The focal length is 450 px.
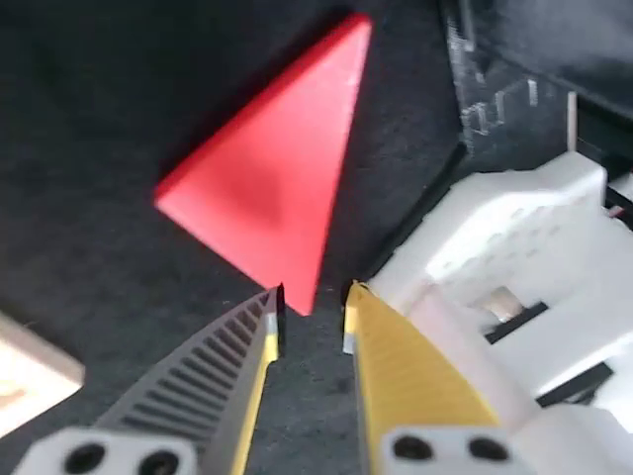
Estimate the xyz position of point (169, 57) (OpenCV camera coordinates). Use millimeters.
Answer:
(-32, -41, 108)

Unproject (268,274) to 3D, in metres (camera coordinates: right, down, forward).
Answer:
(-0.012, 0.014, 0.145)

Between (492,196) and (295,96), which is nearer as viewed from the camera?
(295,96)

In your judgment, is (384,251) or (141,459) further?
(384,251)

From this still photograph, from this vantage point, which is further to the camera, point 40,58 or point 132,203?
point 132,203

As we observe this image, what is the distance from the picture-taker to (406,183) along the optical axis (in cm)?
15.0

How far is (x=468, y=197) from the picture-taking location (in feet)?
0.493

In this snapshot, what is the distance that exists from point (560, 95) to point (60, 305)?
17.1 centimetres

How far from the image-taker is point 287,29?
111 millimetres

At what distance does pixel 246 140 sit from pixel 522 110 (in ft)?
0.297

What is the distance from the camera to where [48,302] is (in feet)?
0.448

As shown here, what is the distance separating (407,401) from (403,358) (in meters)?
0.013

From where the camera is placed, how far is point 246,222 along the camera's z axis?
0.131m

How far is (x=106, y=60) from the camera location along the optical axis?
0.104 metres

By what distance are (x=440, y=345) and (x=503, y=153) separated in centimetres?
6.8

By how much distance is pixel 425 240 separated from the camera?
0.157 m

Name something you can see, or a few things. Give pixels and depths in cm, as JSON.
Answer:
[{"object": "red triangle", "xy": [268, 198], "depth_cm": 12.9}]

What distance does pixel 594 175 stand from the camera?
151 millimetres
